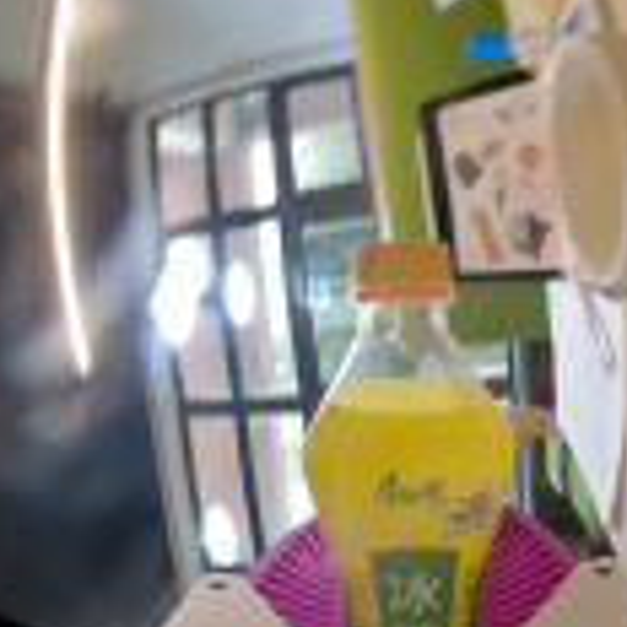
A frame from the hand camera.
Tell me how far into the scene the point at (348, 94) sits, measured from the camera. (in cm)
The point at (348, 94) sits about 310.3 cm away.
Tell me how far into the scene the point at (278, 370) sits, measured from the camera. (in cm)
The point at (278, 370) sits about 337.1 cm away.
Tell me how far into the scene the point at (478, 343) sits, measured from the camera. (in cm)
The point at (478, 343) sits about 115.9 cm away.
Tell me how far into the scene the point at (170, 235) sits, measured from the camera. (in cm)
The point at (170, 235) sits about 354.1 cm away.
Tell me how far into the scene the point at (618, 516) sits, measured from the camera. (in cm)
The point at (618, 516) sits about 31.7 cm away.
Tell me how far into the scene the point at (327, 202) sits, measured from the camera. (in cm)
The point at (327, 202) sits about 320.3 cm away.
